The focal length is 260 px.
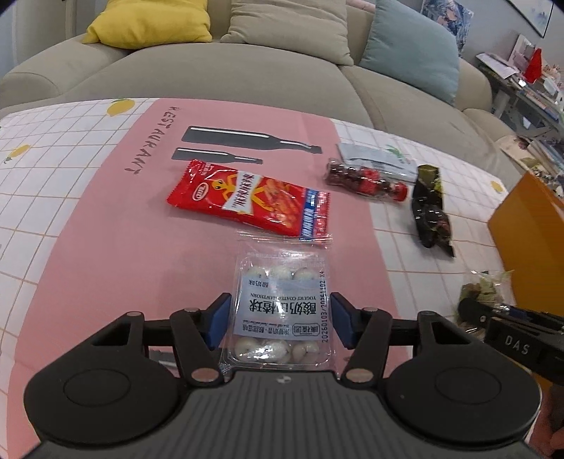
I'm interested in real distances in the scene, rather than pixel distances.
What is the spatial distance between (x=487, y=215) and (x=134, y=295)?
1.588 ft

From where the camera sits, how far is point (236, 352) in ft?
0.395

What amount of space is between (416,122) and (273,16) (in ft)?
1.858

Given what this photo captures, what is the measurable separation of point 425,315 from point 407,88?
0.915 metres

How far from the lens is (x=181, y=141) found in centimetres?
27.7

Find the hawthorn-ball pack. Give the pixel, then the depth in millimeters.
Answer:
[280, 311], 133 millimeters

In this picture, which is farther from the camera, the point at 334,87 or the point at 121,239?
the point at 334,87

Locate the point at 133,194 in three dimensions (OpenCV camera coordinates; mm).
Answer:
(-139, -39, 212)

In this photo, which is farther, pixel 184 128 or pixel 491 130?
pixel 491 130

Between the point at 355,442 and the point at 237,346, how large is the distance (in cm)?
9.2

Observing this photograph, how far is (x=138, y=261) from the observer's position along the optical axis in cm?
17.3

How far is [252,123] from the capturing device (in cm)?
33.7

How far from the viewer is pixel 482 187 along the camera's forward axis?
1.342ft

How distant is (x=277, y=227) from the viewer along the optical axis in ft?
0.702

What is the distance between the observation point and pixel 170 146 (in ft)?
0.877

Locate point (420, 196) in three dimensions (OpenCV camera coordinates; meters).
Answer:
(0.145, -0.042, 0.250)

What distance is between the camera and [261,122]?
1.126 ft

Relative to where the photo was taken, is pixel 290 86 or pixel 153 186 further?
pixel 290 86
